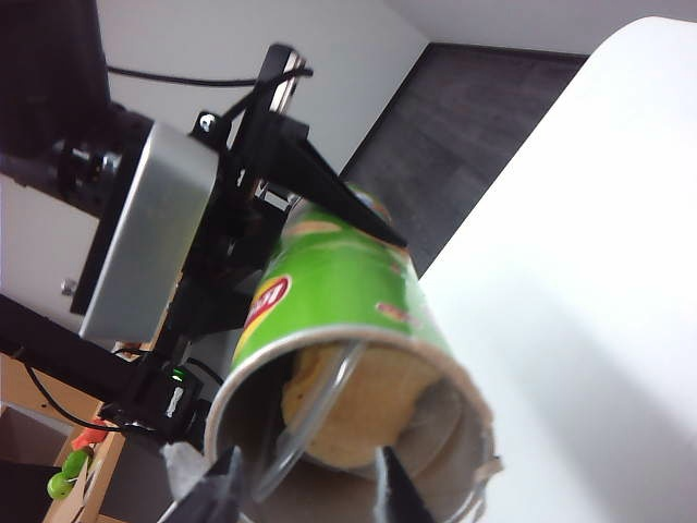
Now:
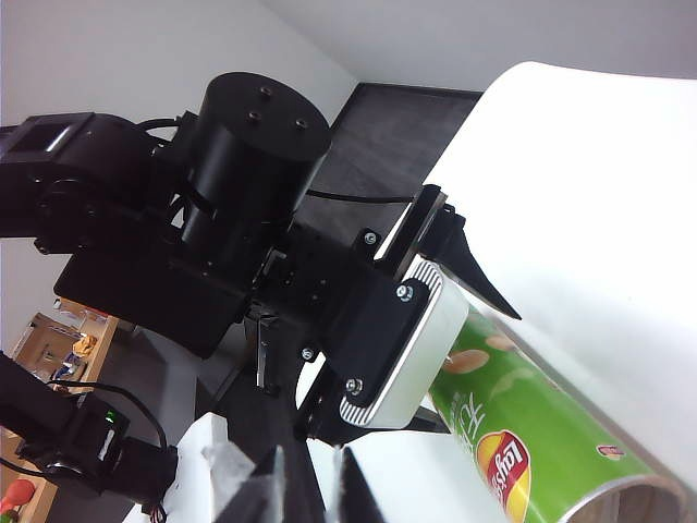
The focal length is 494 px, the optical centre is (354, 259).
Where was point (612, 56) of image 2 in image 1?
out of view
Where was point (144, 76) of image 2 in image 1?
[215, 35]
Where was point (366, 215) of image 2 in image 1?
[431, 182]
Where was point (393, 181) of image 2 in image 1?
[462, 148]
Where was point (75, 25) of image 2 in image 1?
out of view
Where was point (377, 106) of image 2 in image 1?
[448, 67]
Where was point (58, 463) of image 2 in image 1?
[129, 419]
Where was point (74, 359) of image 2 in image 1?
hidden
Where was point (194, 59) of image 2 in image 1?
[264, 17]
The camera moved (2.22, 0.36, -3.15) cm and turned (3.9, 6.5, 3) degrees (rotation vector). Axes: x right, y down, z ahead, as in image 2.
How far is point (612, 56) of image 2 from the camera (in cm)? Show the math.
Same point in image 1: out of view, so can't triangulate
Depth by eye ≈ 110.5 cm
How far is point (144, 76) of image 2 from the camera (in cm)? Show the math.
Same point in image 1: (215, 35)
Lens distortion: small
Corrected for the turn = (215, 35) rotated by (-3.9, -6.5, -3) degrees = (146, 75)
Shift in x = 146 - 144 = 2 px, too small to triangulate
Depth by eye ≈ 274.8 cm
